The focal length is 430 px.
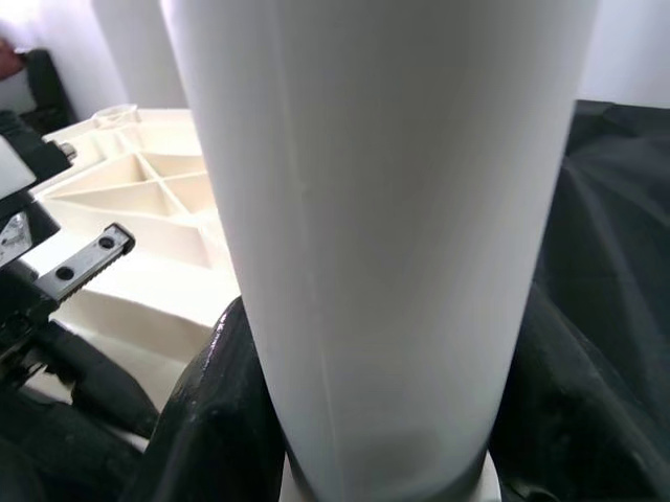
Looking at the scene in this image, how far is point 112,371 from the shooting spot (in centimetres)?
19.4

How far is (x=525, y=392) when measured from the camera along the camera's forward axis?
5.7 cm

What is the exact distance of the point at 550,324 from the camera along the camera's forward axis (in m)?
0.061

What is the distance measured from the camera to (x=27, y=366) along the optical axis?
17.6cm

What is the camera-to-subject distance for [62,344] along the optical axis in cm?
18.4

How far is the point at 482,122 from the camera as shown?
49mm

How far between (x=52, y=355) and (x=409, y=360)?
18.7 cm

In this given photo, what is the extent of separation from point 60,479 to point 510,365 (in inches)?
6.07

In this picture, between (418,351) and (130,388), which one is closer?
(418,351)

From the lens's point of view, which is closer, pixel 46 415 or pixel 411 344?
pixel 411 344

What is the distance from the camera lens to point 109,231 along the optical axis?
0.598 feet

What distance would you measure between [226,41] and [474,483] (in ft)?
0.230

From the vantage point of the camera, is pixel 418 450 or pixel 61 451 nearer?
pixel 418 450

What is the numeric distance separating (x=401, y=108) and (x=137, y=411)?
0.191m

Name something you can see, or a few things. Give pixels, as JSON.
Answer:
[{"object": "leg", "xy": [377, 209]}]

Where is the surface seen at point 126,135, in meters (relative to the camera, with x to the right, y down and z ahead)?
(-0.270, -0.142, 0.539)

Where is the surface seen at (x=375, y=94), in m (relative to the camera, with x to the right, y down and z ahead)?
(0.004, -0.017, 0.046)

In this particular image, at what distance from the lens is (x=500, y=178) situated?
0.175 ft
